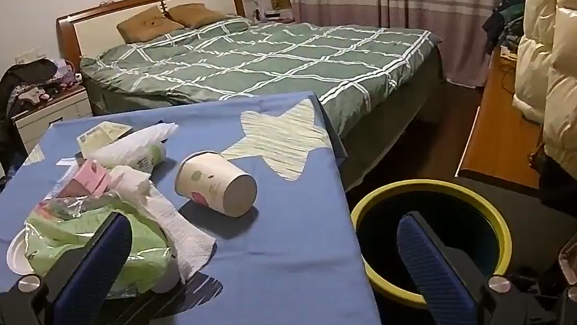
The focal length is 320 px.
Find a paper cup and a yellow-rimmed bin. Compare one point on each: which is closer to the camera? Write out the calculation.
Paper cup: pixel (209, 179), depth: about 36.6 cm
Yellow-rimmed bin: pixel (463, 219), depth: about 41.1 cm
Compare the depths: 36.6 < 41.1
Closer to the camera: paper cup
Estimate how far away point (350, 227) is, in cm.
33.8
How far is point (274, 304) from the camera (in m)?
0.260
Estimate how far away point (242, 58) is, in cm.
182.7
